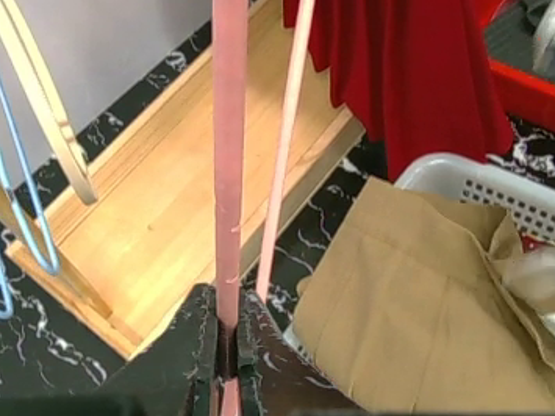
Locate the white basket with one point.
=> <486, 190>
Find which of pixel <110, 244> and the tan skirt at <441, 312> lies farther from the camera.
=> pixel <110, 244>
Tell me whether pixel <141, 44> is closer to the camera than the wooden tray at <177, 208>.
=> no
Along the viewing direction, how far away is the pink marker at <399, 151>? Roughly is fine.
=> I don't see any pink marker in this image.
